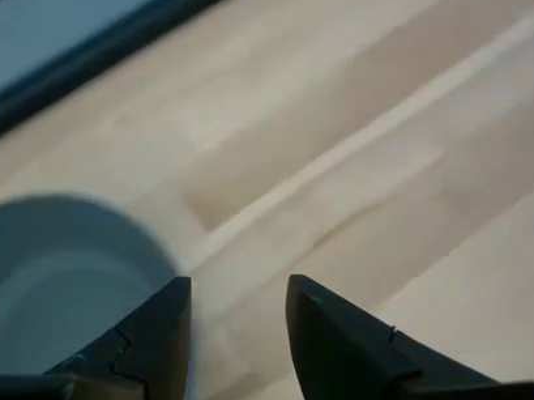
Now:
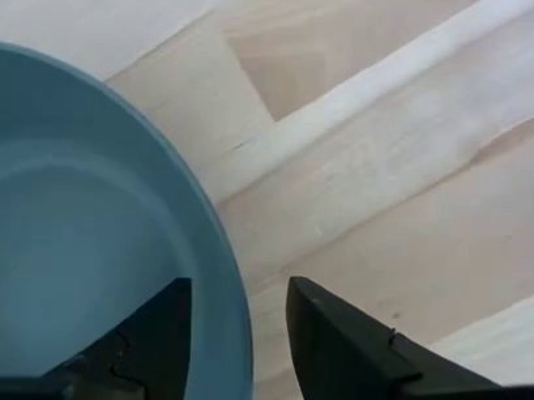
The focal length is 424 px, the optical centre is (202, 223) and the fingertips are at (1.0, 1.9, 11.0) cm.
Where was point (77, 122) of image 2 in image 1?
[96, 239]
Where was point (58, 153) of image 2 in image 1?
[80, 260]
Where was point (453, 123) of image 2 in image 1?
[303, 226]
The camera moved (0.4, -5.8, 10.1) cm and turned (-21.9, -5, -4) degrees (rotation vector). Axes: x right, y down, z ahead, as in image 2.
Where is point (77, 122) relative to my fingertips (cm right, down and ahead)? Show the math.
Same point in image 1: (96, 239)
Lens distortion: small
With the camera's turn undone = (96, 239) rotated by (21.9, 5, 4) degrees = (134, 65)
Parallax in x = 134 − 77 = 57 px
Pixels from centre = 134 − 202 = -68 px
Depth = (focal length × move right − pixels from centre × move ahead) ÷ parallax = (424 × 0.4 − (-68) × 10.1) ÷ 57 = (169.6 − (-686.8)) ÷ 57 = 856.4 ÷ 57 = 15.0 cm
Right of the camera = (x − centre x) × depth ÷ focal length = (77 − 202) × 15.0 ÷ 424 = -4.4 cm
Down from the camera = (y − centre y) × depth ÷ focal length = (122 − 223) × 15.0 ÷ 424 = -3.6 cm
From the fingertips = (right, down, depth) − fingertips = (-4.4, -3.6, 15.0) − (1.0, 1.9, 11.0) = (-5.4, -5.5, 4.0) cm
Would the fingertips close on that exact spot? no
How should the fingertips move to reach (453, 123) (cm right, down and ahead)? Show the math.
Same point in image 1: (303, 226)
Lens distortion: small
With the camera's turn undone = (303, 226) rotated by (21.9, 5, 4) degrees = (358, 63)
Parallax in x = 358 − 453 = -95 px
Pixels from centre = 358 − 202 = 156 px
Depth = (focal length × move right − pixels from centre × move ahead) ÷ parallax = (424 × 0.4 − 156 × 10.1) ÷ (-95) = (169.6 − 1575.6) ÷ (-95) = -1406 ÷ (-95) = 14.8 cm
Right of the camera = (x − centre x) × depth ÷ focal length = (453 − 202) × 14.8 ÷ 424 = 8.8 cm
Down from the camera = (y − centre y) × depth ÷ focal length = (123 − 223) × 14.8 ÷ 424 = -3.5 cm
From the fingertips = (right, down, depth) − fingertips = (8.8, -3.5, 14.8) − (1.0, 1.9, 11.0) = (7.8, -5.4, 3.8) cm
Would the fingertips close on that exact spot? no
